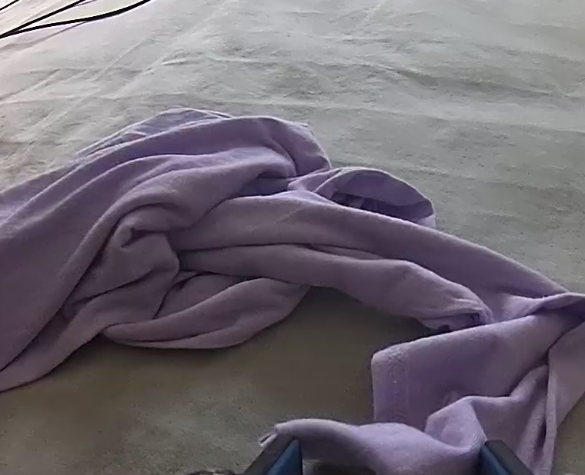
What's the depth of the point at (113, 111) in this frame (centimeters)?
About 40.7 centimeters from the camera.
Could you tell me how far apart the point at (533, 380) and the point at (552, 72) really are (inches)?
That's roughly 11.4 inches.
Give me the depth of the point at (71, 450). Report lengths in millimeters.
Close to 195 millimeters.
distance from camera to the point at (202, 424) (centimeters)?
The depth is 19.6 centimeters.
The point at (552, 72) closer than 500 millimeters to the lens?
Yep.
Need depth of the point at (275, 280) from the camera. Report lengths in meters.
That's 0.222 meters.
